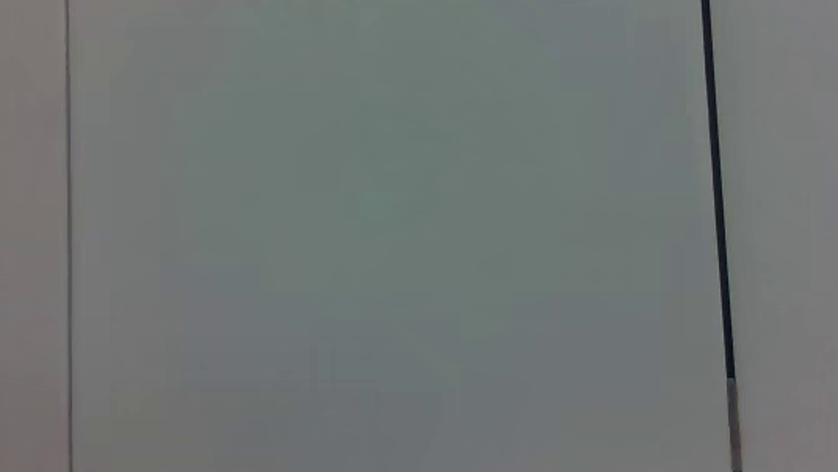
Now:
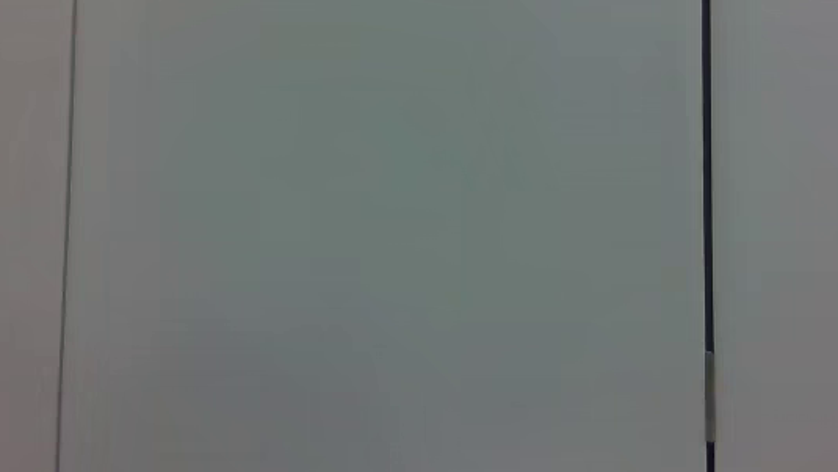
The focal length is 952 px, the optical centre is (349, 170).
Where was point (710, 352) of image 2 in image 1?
[731, 378]
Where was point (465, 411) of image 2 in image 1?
[483, 450]
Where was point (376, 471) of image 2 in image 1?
out of view
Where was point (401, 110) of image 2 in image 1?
[402, 143]
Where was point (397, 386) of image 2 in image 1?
[411, 426]
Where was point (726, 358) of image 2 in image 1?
[748, 385]
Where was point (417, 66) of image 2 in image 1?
[416, 98]
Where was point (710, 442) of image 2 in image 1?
out of view
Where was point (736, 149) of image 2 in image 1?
[747, 169]
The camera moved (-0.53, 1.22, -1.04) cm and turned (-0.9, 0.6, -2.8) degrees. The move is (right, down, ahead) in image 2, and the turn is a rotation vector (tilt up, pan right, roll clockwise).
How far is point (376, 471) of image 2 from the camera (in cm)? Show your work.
Same point in image 1: out of view, so can't triangulate
Depth ≈ 56.2 cm
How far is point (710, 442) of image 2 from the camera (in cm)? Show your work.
Same point in image 1: out of view, so can't triangulate
Depth ≈ 50.7 cm
